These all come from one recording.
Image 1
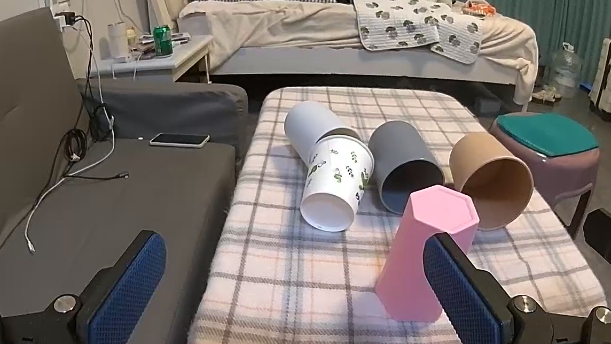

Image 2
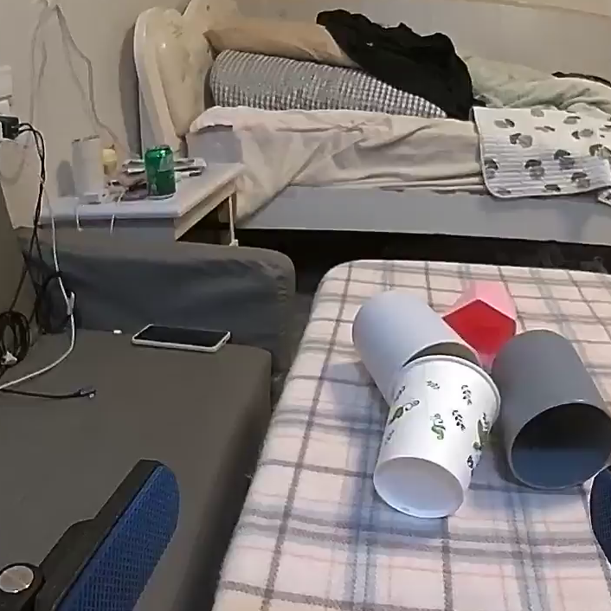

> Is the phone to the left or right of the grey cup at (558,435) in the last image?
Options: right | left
left
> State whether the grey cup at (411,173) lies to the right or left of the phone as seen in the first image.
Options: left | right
right
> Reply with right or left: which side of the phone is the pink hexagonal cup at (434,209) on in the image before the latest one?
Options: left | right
right
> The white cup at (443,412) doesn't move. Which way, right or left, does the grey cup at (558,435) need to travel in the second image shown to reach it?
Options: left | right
left
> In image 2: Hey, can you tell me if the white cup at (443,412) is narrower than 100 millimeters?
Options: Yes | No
Yes
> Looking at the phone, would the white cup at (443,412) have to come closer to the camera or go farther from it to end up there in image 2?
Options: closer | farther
farther
